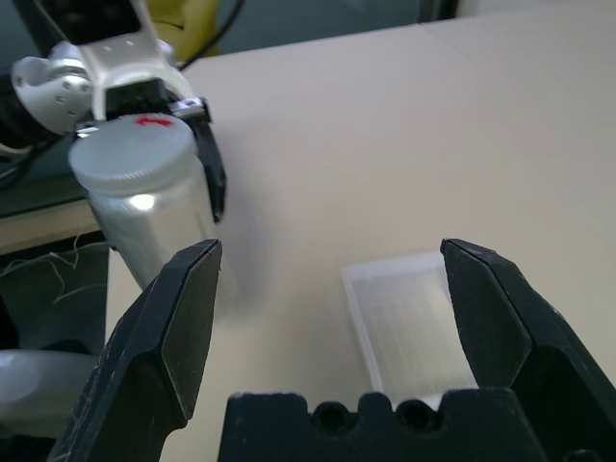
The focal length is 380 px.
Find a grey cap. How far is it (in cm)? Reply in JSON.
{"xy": [138, 153], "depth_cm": 15.5}
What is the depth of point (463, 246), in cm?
11.2
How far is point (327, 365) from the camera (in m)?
0.28
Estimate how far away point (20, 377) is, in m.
0.43
